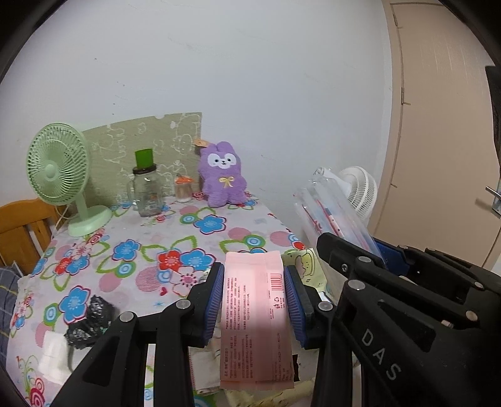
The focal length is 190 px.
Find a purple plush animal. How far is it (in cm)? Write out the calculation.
Location: (225, 185)
Edges: (202, 177), (240, 171)
Size in pixels = √((240 - 202)² + (177 - 171)²) = 38 px
Real size ≈ 11.9 cm
Depth = focal length × real size / size in pixels = 190 × 11.9 / 38 = 59.5 cm
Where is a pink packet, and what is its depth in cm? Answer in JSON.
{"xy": [256, 351], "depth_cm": 8.5}
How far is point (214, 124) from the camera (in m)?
0.58
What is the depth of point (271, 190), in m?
0.79
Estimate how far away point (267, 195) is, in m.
0.79
